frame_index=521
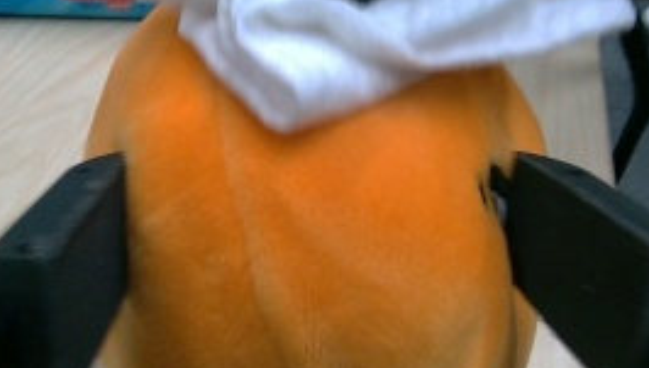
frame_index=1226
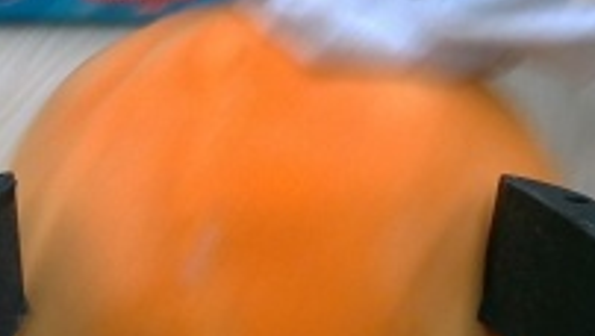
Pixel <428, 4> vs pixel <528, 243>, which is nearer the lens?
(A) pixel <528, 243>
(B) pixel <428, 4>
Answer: A
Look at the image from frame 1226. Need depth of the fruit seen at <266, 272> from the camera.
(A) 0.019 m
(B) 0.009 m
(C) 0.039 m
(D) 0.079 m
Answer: D
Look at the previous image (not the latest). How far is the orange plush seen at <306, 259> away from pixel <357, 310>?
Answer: 0.009 m.
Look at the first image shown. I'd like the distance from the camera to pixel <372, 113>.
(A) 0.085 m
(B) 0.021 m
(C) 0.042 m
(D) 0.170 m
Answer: A
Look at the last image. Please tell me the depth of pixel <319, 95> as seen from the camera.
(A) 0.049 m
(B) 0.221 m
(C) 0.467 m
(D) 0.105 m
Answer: D
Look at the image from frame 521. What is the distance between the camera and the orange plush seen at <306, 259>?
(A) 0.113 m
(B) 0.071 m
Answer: B
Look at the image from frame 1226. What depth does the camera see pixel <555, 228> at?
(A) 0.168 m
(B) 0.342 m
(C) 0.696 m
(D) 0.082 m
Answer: D
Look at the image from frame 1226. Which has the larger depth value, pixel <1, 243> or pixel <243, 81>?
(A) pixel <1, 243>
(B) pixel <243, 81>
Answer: B
